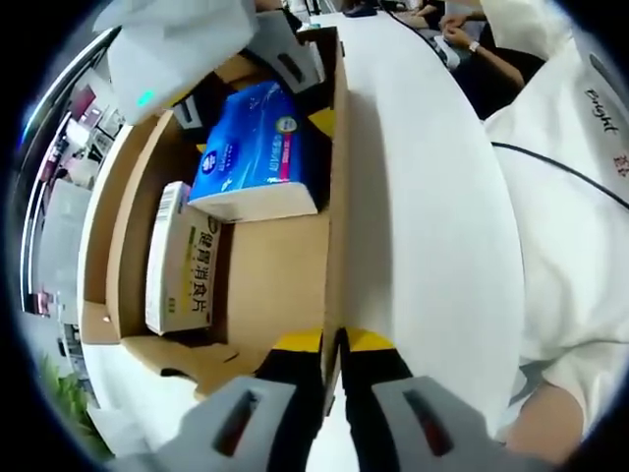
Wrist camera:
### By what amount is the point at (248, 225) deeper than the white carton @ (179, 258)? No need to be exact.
5 cm

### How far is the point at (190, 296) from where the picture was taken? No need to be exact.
14 cm

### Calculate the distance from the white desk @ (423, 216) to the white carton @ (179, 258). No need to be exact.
20 cm

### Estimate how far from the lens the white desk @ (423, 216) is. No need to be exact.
16 cm

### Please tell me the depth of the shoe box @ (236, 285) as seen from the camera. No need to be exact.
17 cm

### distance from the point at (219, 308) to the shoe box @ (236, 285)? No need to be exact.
3 cm

